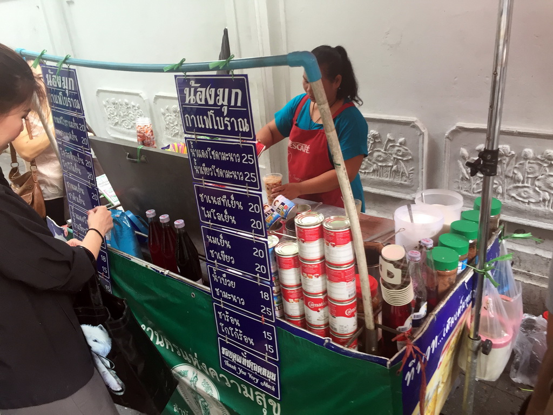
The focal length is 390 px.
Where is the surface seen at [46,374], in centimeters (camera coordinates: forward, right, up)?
(118, -70, -51)

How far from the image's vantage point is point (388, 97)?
107 inches

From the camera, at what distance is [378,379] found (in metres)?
0.93

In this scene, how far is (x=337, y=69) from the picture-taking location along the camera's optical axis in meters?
1.96

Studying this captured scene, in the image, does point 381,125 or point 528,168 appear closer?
point 528,168

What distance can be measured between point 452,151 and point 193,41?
7.79 feet

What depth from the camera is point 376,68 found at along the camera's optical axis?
2.70m

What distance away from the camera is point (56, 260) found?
1.08m

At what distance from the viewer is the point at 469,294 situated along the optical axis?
1.36 meters

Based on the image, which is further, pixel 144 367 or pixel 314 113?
pixel 314 113

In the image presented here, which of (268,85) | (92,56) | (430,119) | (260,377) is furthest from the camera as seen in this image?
(92,56)

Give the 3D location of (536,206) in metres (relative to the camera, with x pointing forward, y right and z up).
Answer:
(2.36, 1.58, 0.01)

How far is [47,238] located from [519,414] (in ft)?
6.06

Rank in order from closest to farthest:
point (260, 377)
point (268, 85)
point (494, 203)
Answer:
point (260, 377) → point (494, 203) → point (268, 85)

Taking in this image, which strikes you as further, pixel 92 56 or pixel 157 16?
pixel 92 56

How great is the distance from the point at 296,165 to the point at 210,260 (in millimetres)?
1156

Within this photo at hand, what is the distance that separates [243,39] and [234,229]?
8.28 feet

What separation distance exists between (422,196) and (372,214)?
1.46 m

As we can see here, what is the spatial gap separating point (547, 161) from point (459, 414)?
147 centimetres

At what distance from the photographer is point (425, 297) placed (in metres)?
1.14

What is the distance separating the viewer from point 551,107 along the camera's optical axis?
2.14 m

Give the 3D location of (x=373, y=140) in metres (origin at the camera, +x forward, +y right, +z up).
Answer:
(2.89, 0.72, 0.50)

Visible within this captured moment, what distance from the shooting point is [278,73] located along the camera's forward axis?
325cm
